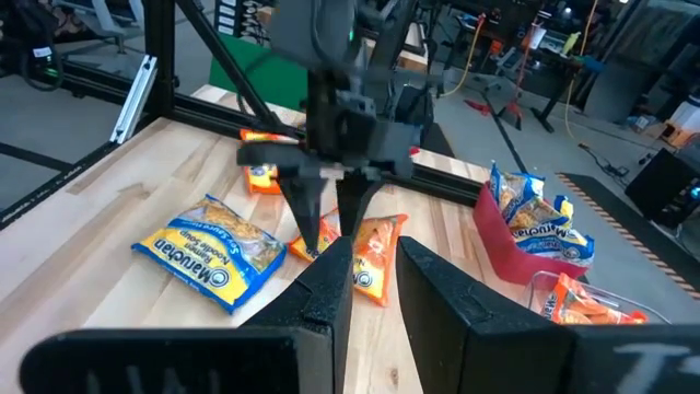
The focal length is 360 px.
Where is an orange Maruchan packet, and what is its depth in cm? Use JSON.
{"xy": [572, 308], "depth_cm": 39.4}
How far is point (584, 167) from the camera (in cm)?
342.9
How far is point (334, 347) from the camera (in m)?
0.065
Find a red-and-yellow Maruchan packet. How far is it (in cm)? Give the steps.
Pixel: (380, 229)
Endpoints: (365, 295), (383, 218)
Apparent size = √((383 - 365)² + (295 - 218)²) = 79 px
True size ≈ 10.1 cm
Depth = focal length · true size / apparent size = 360 · 10.1 / 79 = 46.0 cm
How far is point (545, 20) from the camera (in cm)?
347.8
